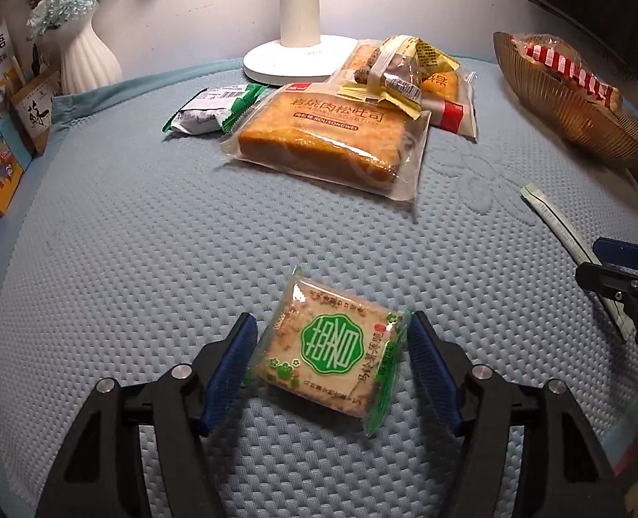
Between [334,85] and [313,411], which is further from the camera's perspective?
[334,85]

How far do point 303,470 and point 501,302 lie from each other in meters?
0.123

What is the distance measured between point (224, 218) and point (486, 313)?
0.150m

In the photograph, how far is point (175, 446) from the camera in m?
0.047

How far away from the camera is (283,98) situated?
7.11 inches

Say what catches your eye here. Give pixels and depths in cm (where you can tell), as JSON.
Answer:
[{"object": "white vase", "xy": [87, 56]}, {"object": "green-white packet", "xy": [212, 111], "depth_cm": 18.4}, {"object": "bowl", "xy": [571, 111]}, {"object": "green label", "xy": [330, 347], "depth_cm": 9.7}, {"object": "yellow packet", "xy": [403, 75], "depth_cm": 15.2}]

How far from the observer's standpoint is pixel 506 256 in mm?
136

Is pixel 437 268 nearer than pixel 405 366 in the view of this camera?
No

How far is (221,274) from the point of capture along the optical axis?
0.136m

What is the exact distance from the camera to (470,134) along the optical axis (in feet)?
0.613

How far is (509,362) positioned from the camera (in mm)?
106

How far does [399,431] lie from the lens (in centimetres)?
9.6

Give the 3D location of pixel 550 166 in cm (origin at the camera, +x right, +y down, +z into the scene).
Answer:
(20.7, -8.1, 17.8)

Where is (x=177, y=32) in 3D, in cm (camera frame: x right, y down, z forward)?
(-20.2, -31.1, 25.6)

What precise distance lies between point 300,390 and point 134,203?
16.6 cm

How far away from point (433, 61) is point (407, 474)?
0.254 m

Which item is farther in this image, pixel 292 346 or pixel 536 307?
pixel 536 307

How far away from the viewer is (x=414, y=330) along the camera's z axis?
103 mm
